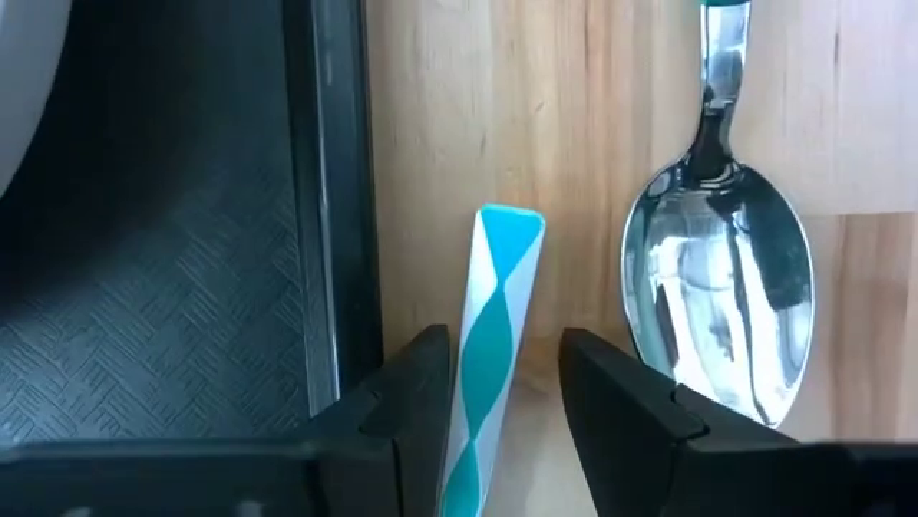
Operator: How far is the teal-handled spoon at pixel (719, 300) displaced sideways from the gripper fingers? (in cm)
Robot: My estimate is 4.4 centimeters right.
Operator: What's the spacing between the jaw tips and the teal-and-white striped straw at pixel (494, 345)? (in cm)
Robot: That's about 1.0 centimeters.
